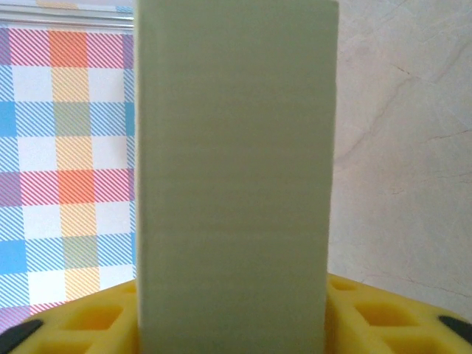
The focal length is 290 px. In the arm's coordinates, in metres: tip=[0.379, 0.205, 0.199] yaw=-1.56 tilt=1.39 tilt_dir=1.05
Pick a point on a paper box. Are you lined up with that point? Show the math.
Paper box: at (234, 177)
Spot straight below the gripper: right of the image
Error right in the image ≈ 0.031 m, after correcting for the viewing angle (in raw pixels, the point is left of the landing spot)
Error up in the image ≈ 0.034 m
Image right, in the arm's axes = (cos(yaw), sin(yaw)) = (cos(-1.56), sin(-1.56)) = (0.011, -1.000)
Image up, in the arm's axes = (-sin(yaw), cos(yaw)) = (1.000, 0.011)
Move = error right × image right + error up × image up = 0.031 × (0.011, -1.000) + 0.034 × (1.000, 0.011) = (0.034, -0.031) m
Target = tip + move = (0.379, 0.205) + (0.034, -0.031) = (0.413, 0.174) m
Length of the move = √(0.034² + (-0.031)²) = 0.046 m
Lined up (within 0.02 m)? 0.046 ≥ 0.02, so no
